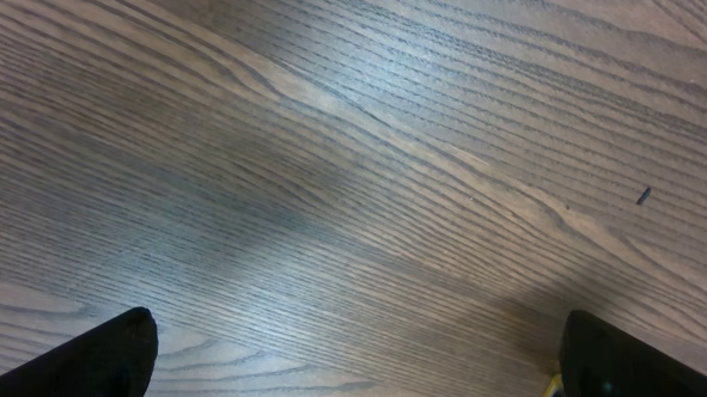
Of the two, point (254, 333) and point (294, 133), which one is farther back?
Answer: Point (254, 333).
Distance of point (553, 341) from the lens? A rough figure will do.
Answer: About 28 cm.
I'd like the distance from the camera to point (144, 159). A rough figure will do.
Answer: About 19 cm.
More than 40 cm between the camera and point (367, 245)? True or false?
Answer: False.
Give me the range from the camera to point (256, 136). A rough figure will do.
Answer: About 20 cm.
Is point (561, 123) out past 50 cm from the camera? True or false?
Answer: False.
